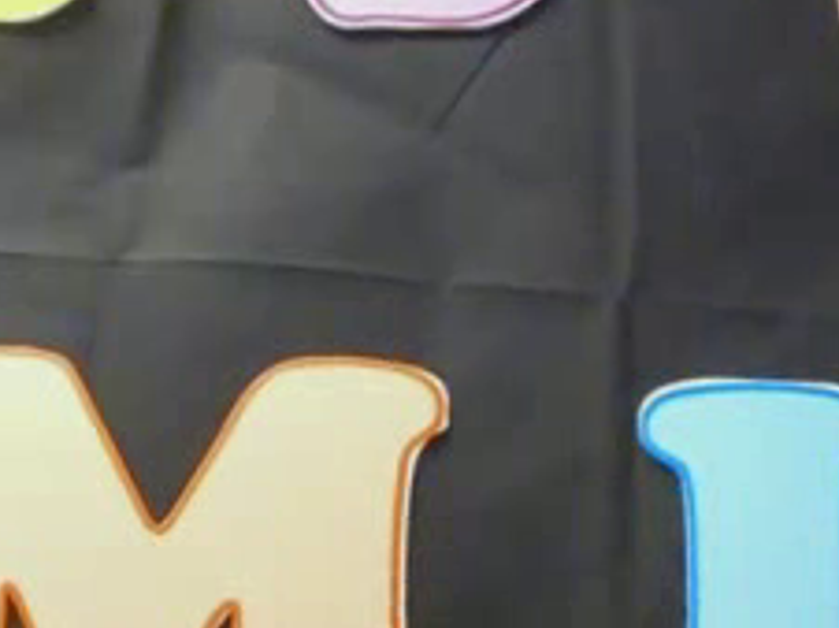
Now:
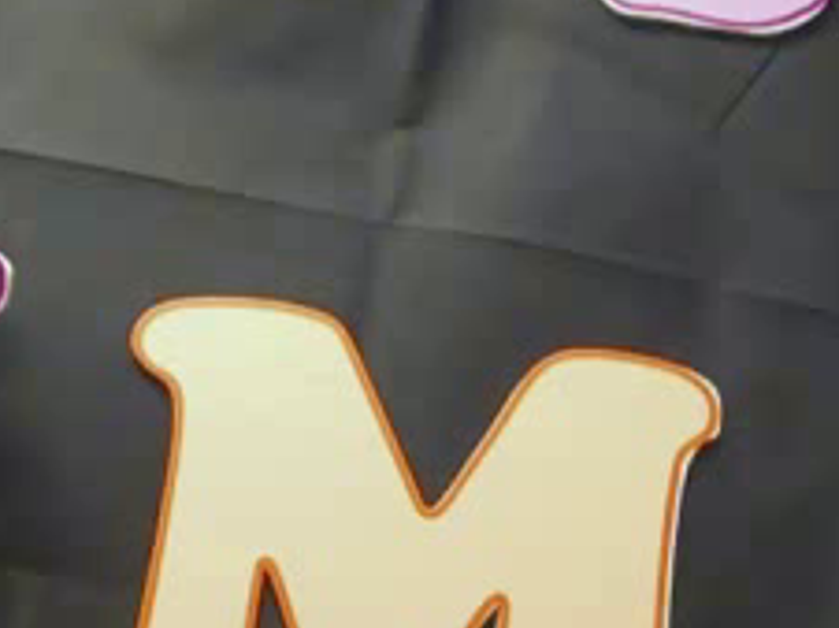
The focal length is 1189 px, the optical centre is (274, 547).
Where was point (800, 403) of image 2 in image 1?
[536, 386]
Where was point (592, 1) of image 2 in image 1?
[311, 19]
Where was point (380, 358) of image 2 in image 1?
[109, 388]
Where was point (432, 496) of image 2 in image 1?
[161, 512]
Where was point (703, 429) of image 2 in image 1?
[431, 422]
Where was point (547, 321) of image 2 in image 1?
[271, 335]
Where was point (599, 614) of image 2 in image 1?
[334, 612]
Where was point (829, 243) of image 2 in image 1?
[559, 225]
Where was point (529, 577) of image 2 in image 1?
[260, 582]
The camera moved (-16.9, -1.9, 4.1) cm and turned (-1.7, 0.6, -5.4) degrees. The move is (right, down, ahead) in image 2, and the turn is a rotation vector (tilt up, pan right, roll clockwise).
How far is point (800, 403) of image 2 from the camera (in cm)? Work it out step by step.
Same point in image 1: (536, 386)
Lens distortion: too large to triangulate
Depth by eye: about 71.6 cm
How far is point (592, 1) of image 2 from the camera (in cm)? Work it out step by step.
Same point in image 1: (311, 19)
Lens distortion: too large to triangulate
Depth by eye: about 76.6 cm
